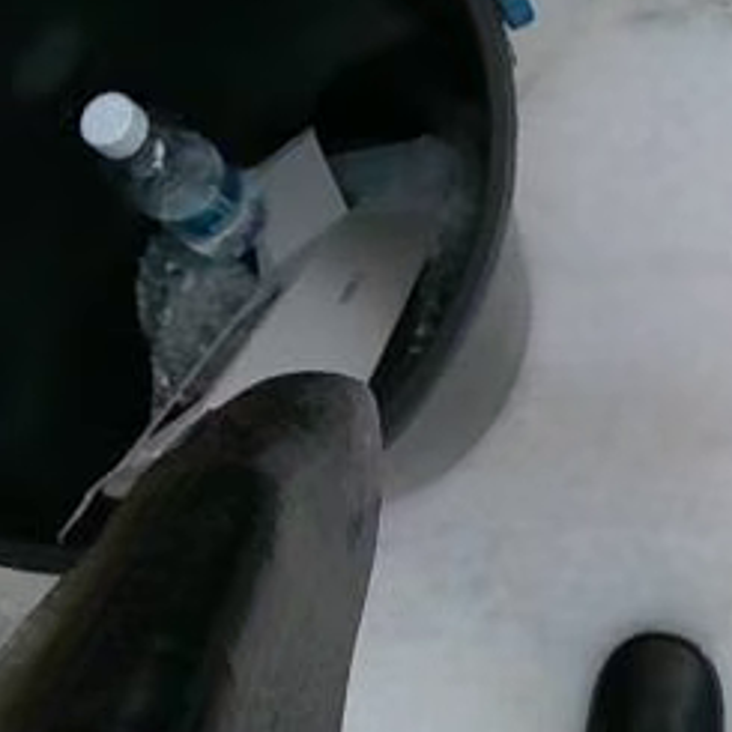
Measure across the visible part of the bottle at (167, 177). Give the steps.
True size ≈ 4.8 cm
Opposite edges: (144, 210), (198, 135)
Size in pixels = √((198 − 144)² + (210 − 135)²) = 92 px
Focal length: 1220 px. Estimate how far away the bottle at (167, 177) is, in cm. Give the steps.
Depth = focal length × true size / size in pixels = 1220 × 4.8 / 92 = 63.7 cm
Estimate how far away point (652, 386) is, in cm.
68.2
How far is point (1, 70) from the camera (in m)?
0.549
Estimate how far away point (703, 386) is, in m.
0.678
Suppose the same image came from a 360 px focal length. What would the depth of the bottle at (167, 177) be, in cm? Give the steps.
Depth = focal length × true size / size in pixels = 360 × 4.8 / 92 = 18.8 cm
